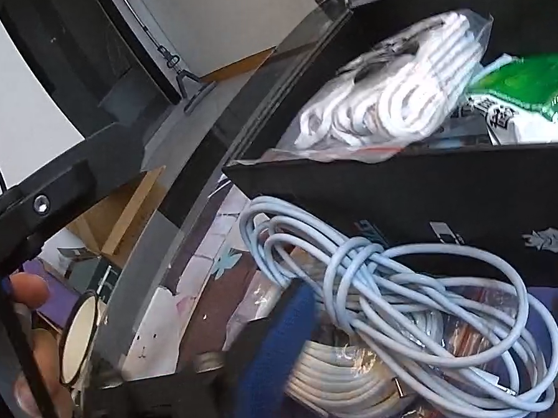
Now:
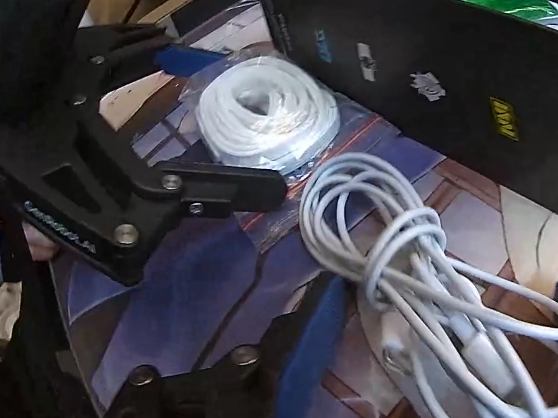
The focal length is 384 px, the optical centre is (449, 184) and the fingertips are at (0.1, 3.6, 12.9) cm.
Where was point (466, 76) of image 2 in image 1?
out of view
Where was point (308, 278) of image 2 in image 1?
out of view
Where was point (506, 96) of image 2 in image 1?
out of view
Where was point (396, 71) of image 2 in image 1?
[488, 231]
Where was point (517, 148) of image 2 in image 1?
out of view
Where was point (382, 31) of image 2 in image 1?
[461, 202]
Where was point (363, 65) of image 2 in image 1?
[444, 241]
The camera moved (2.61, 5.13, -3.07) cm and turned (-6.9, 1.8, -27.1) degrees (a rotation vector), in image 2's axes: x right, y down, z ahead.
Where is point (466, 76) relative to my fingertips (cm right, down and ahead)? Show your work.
Same point in image 1: out of view, so can't triangulate
Depth by eye ≈ 12.6 cm
Right of the camera ≈ 0.6 cm
Down from the camera ≈ -3.7 cm
From the fingertips = (right, down, depth) - fingertips = (0.6, -3.7, 12.6) - (0.1, 3.6, 12.9) = (0.5, -7.3, -0.3) cm
Between the fingers? no
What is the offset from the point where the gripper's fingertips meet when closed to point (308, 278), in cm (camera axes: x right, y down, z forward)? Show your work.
Same point in image 1: out of view, so can't triangulate
Depth by eye ≈ 13.1 cm
Right of the camera ≈ -5.2 cm
Down from the camera ≈ 3.4 cm
From the fingertips = (right, down, depth) - fingertips = (-5.2, 3.4, 13.1) - (0.1, 3.6, 12.9) = (-5.3, -0.2, 0.2) cm
Between the fingers? no
